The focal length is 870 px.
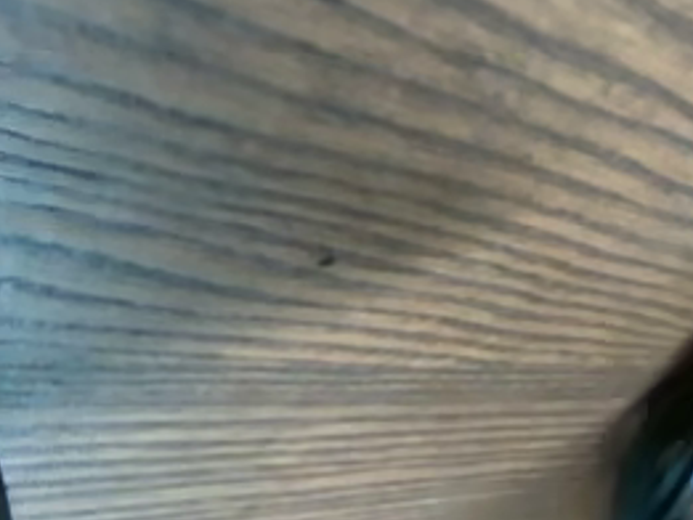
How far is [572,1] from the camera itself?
0.337 feet

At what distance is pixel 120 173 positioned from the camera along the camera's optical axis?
93 mm

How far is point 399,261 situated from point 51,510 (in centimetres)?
5.9

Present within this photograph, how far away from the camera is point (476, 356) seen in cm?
14.9

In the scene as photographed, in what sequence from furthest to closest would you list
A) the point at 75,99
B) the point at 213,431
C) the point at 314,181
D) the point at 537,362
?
1. the point at 537,362
2. the point at 213,431
3. the point at 314,181
4. the point at 75,99

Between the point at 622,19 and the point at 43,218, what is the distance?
74 mm

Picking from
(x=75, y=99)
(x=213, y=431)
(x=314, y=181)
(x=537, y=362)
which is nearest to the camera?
(x=75, y=99)

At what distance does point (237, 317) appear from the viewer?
11.6 centimetres

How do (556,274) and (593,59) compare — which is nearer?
(593,59)

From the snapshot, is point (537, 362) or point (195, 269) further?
point (537, 362)

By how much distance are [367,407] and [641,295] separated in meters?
0.058

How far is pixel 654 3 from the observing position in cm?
10.9

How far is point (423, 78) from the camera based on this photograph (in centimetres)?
10.1

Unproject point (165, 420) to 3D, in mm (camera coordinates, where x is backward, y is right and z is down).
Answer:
(-124, -24, 22)

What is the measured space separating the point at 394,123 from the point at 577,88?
2.8 centimetres

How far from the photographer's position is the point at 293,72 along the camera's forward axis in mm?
93

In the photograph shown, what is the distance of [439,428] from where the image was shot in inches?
6.32

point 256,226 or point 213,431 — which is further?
point 213,431

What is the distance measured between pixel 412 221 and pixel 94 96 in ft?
0.156

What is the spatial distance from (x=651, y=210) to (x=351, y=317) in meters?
0.056

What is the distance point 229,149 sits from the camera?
0.097 metres

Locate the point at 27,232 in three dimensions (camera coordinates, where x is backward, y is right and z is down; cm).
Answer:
(-9.3, -3.3, -0.3)

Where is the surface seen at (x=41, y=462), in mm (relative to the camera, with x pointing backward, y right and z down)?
(-119, -39, 26)
